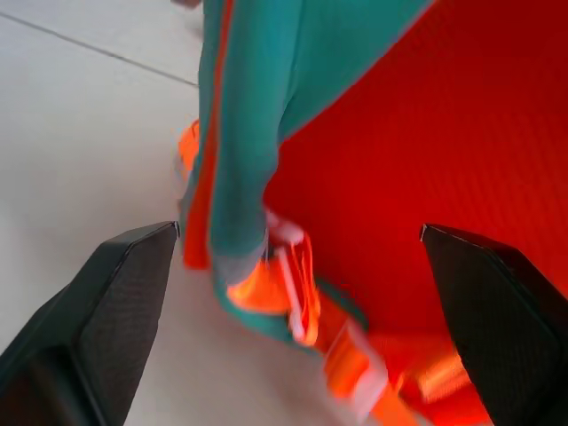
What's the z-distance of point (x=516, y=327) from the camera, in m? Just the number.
0.066
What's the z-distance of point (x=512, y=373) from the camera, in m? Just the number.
0.067
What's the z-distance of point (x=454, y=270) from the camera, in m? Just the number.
0.083
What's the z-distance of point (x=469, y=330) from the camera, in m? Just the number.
0.081
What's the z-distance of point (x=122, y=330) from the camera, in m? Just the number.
0.067
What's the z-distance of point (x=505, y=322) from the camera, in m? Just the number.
0.069
